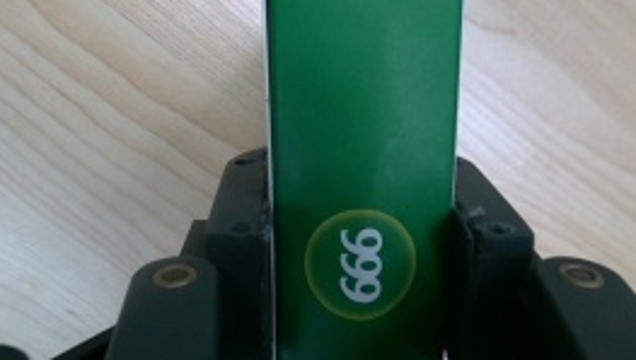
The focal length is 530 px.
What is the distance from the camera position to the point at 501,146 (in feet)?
0.75

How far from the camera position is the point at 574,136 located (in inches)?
9.14

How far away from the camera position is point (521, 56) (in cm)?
22.2

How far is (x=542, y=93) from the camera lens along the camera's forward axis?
0.742 feet

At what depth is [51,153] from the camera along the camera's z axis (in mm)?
204

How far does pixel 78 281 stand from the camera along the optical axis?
0.706ft

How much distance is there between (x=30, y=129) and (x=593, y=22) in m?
0.23

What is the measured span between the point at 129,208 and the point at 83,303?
45 mm

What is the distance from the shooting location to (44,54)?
19.6cm

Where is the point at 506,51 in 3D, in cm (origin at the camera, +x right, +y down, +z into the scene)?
(7.9, -5.4, 22.0)

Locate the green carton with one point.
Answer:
[361, 177]

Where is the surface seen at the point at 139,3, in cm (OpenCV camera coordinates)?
(-6.8, -6.8, 19.7)

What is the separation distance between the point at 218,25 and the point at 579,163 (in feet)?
0.55

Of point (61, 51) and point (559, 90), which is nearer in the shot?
point (61, 51)

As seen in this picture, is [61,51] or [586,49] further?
[586,49]

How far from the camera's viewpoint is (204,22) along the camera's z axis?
0.20m

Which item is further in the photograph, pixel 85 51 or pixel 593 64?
pixel 593 64

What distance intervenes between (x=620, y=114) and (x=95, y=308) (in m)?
0.24
